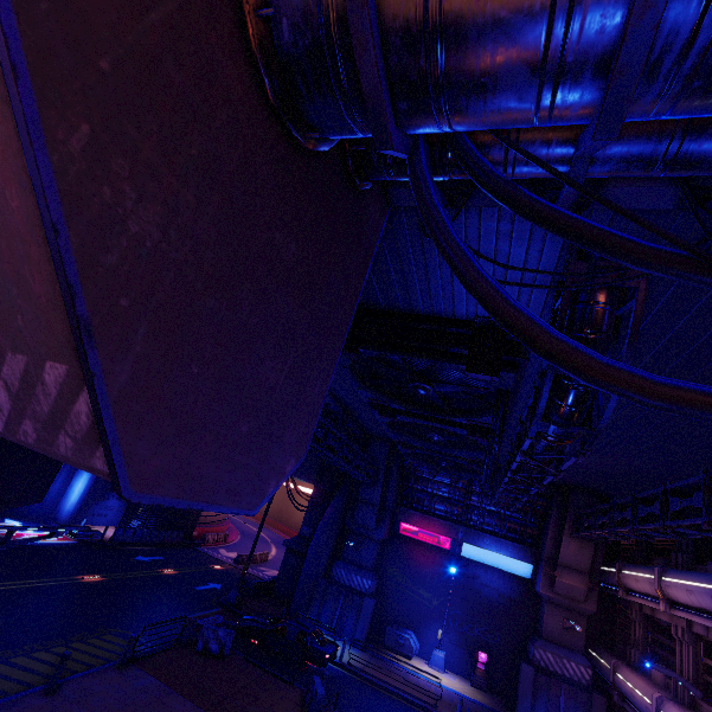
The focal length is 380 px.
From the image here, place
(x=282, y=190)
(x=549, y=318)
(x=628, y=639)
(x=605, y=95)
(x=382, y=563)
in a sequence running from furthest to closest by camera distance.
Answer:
(x=382, y=563) → (x=628, y=639) → (x=549, y=318) → (x=282, y=190) → (x=605, y=95)

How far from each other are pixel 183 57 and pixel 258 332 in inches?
77.7

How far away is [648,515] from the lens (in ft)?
44.0

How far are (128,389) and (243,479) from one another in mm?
1643

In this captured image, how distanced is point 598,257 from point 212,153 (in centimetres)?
600

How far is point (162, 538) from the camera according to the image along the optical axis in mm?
32377

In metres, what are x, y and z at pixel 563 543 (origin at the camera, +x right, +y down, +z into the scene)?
(12.17, 11.04, 22.52)

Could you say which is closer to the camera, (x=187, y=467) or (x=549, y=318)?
(x=187, y=467)

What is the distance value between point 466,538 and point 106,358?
29.3m

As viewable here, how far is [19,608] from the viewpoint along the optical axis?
1544 cm

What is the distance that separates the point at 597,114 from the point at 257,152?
2416 mm

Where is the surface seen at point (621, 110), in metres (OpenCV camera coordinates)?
(1.61, -1.49, 2.36)

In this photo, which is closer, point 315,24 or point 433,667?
point 315,24

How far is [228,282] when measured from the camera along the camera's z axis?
2.97 m

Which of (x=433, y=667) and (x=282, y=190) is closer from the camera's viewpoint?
(x=282, y=190)

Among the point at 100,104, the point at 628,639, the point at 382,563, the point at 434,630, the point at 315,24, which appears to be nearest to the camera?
the point at 100,104

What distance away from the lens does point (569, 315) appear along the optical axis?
6348 mm

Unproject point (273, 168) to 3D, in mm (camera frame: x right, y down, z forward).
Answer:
(-721, -1613, 3271)

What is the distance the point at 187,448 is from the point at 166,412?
1.29ft

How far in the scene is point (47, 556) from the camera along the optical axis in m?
21.8

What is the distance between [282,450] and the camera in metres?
4.20

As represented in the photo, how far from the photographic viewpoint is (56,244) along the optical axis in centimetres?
182

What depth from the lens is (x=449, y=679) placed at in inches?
919
